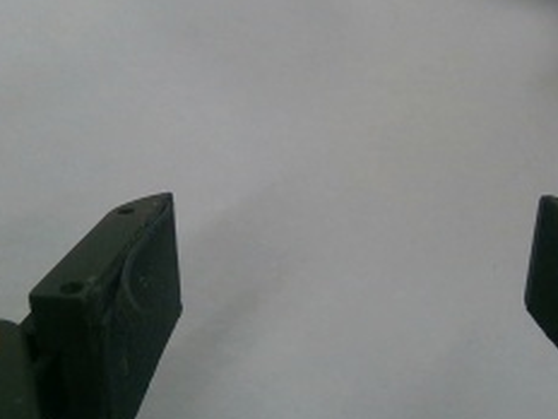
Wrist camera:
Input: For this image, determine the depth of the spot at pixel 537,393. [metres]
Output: 0.183 metres
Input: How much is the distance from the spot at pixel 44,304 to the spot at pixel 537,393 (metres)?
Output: 0.179 metres
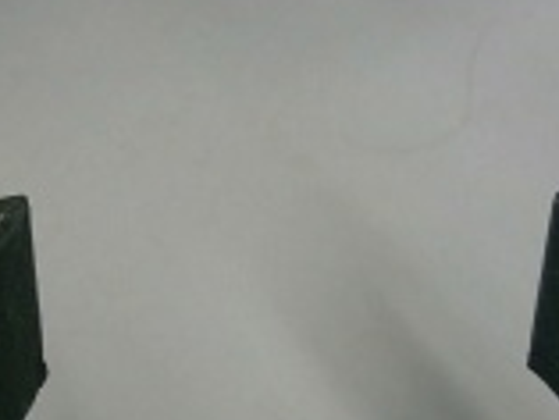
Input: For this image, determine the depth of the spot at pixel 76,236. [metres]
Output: 0.181 metres
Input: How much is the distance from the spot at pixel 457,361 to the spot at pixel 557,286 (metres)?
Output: 0.047 metres
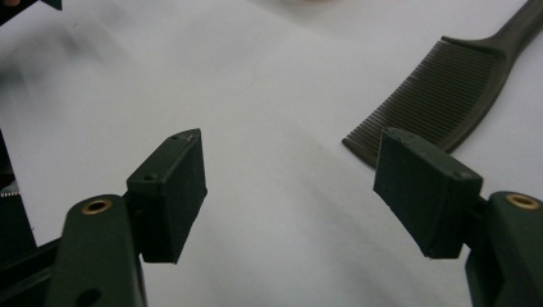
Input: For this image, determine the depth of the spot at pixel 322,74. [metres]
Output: 0.205 metres
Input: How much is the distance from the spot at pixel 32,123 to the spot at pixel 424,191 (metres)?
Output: 0.355 metres
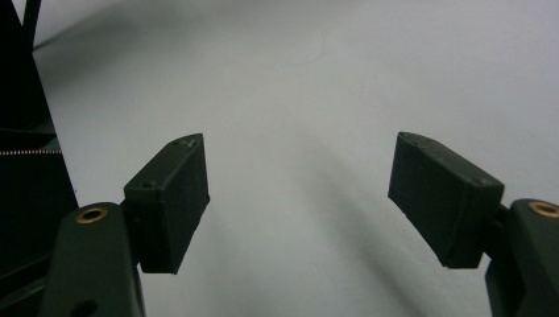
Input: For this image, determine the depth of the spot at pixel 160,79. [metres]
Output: 0.238 metres
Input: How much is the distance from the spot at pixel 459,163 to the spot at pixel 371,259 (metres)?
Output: 0.068 metres
